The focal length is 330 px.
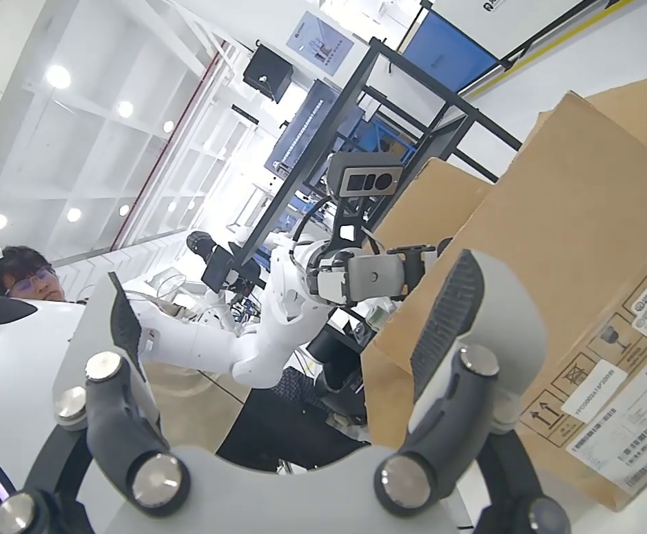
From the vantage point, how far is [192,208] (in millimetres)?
6020

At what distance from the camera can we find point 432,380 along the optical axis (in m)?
0.081

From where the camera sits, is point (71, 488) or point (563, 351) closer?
point (71, 488)

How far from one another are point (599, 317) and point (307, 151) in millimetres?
815

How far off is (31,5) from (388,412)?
13.589 ft

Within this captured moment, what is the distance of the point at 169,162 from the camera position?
17.025 ft

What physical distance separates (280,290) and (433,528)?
15.92 inches

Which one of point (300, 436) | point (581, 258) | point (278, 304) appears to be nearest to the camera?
point (581, 258)

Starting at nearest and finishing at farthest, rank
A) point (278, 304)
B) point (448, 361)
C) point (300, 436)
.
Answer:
point (448, 361)
point (278, 304)
point (300, 436)

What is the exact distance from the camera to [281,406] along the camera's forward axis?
109.1cm

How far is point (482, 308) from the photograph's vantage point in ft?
0.267

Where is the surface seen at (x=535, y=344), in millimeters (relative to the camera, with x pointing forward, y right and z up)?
(81, 49, -19)

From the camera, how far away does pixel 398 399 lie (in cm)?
42.3

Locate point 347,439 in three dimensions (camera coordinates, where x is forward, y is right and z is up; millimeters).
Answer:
(1179, 78, -594)

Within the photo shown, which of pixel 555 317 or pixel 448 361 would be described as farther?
pixel 555 317

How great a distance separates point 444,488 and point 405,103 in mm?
4613

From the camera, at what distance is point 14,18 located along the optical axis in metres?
2.428

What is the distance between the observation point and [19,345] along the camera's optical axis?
1.154 feet

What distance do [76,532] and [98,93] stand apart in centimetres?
513.6

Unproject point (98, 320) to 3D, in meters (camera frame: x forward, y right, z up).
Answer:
(0.091, -0.064, -0.016)

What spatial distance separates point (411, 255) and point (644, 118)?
0.841 ft

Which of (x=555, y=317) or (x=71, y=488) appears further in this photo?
(x=555, y=317)

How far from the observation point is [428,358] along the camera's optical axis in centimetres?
9.2
